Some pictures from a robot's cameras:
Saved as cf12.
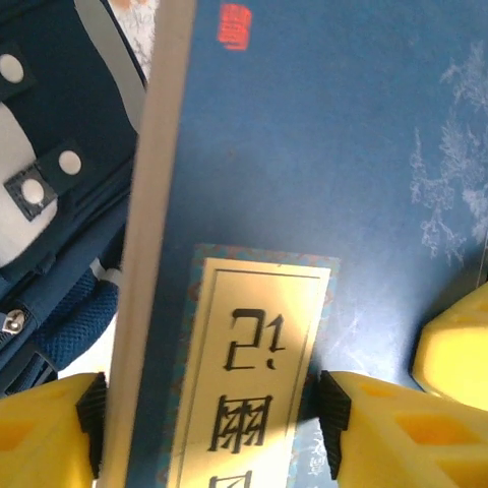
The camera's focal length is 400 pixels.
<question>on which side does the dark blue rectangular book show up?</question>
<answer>right</answer>
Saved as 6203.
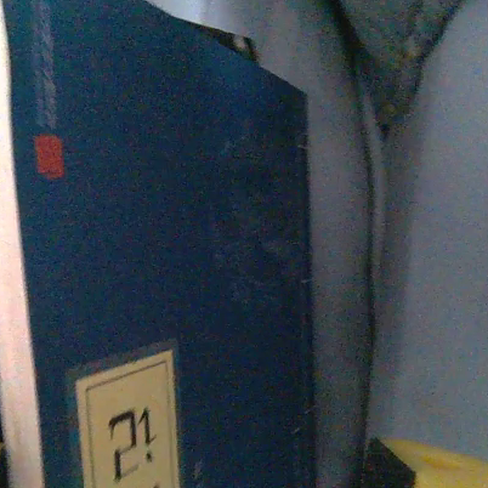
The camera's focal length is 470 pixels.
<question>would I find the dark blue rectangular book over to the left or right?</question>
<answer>left</answer>
